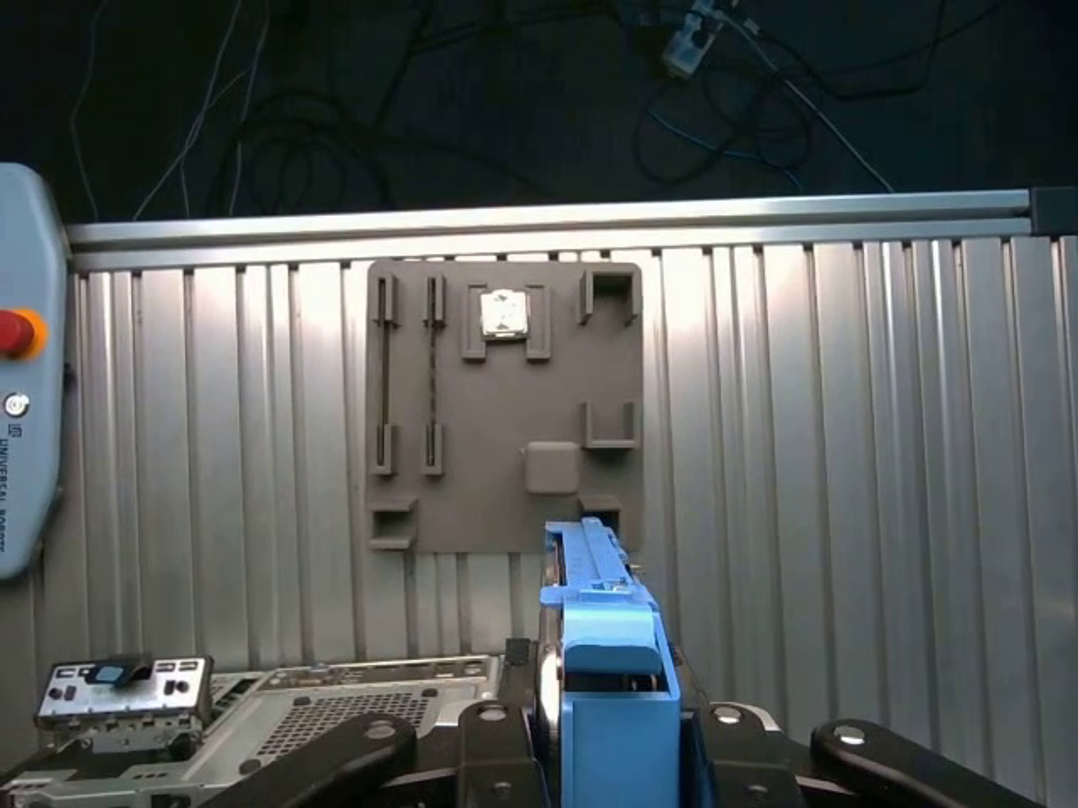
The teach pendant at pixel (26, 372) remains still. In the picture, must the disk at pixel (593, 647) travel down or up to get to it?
up
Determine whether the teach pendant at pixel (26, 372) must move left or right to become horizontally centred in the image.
right
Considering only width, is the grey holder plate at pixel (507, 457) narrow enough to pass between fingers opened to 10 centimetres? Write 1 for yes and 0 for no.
0
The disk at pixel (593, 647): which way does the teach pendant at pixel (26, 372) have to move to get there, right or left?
right
